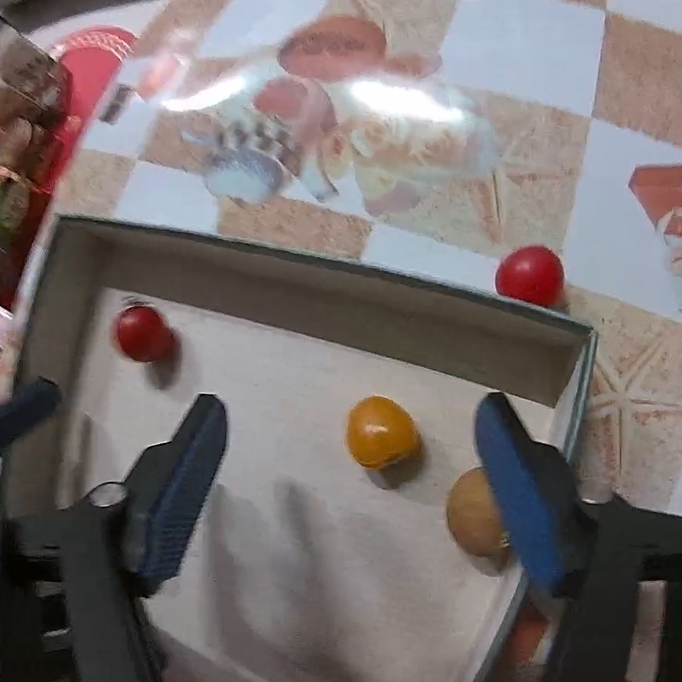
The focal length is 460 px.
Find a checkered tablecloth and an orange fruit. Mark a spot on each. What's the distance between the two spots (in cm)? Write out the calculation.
Checkered tablecloth: pixel (660, 90), depth ≈ 13.9 cm
Orange fruit: pixel (381, 432), depth ≈ 12.7 cm
Difference in the image plane ≈ 16.4 cm
Depth difference = 13.9 − 12.7 = 1.2 cm
Straight-line distance = √(difference in the image plane² + depth difference²) = √(16.4² + 1.2²) = 16.4 cm
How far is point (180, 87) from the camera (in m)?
0.213
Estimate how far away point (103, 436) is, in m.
0.177
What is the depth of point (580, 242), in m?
0.139
